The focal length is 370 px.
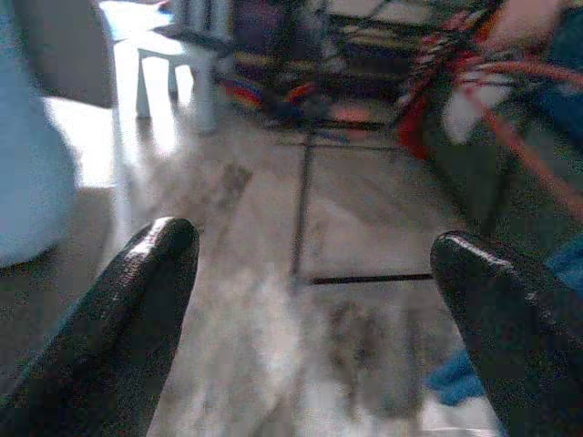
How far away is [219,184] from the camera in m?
1.203

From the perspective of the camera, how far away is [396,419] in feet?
2.717

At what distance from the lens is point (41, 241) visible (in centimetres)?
42.7

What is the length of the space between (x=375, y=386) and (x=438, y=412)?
155 mm

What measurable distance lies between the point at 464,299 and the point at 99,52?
50.0cm

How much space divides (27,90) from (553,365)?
0.503 m

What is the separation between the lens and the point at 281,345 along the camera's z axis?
0.885m

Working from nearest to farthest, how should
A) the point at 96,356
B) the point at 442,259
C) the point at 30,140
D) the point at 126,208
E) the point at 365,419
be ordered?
the point at 96,356 → the point at 442,259 → the point at 30,140 → the point at 126,208 → the point at 365,419

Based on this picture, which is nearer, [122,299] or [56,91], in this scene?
[122,299]

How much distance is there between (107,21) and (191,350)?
0.660 m

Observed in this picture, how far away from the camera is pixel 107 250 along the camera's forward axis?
0.507 m

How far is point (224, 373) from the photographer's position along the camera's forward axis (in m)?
0.815

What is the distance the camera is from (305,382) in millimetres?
838

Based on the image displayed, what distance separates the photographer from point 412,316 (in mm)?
1014

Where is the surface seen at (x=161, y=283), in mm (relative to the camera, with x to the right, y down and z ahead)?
(-27, 13, 76)

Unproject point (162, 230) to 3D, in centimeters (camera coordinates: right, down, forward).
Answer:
(-3.1, 0.3, 8.6)

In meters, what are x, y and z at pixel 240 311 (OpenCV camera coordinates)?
(-0.134, 0.233, 0.920)

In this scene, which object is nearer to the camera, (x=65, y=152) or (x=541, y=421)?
(x=541, y=421)

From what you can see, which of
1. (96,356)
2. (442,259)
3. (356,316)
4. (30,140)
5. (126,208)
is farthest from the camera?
(356,316)

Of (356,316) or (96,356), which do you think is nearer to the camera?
(96,356)

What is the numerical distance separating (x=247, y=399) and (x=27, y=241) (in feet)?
1.822

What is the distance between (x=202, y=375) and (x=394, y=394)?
1.453ft

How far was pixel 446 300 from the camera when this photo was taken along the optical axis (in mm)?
96
